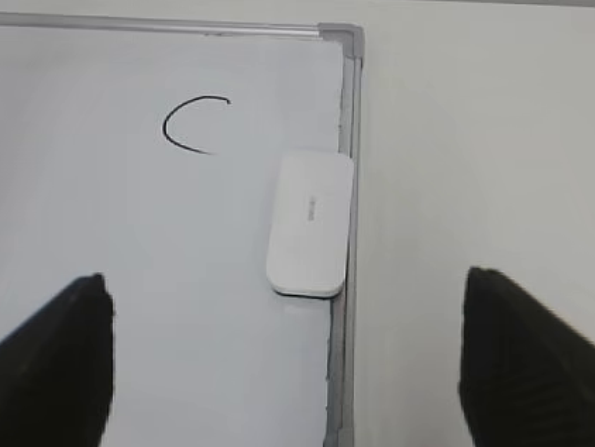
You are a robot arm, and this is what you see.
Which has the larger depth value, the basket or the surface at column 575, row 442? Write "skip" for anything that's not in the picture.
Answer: skip
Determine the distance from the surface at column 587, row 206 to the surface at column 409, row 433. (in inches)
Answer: 9.8
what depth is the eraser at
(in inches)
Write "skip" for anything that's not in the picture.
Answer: 21.7
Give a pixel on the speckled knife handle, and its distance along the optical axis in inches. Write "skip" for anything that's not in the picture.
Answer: skip
